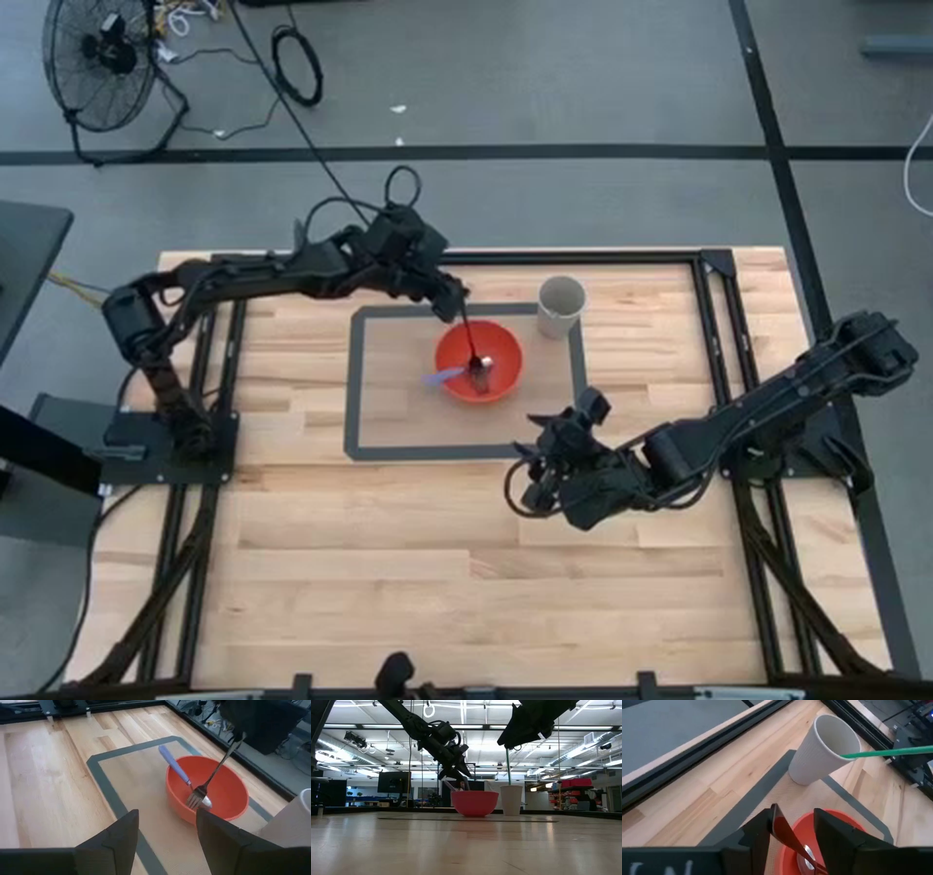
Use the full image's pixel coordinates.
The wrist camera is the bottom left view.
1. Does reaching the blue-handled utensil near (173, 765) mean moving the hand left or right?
Right.
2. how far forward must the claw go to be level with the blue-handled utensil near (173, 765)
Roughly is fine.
Roughly 20 centimetres.
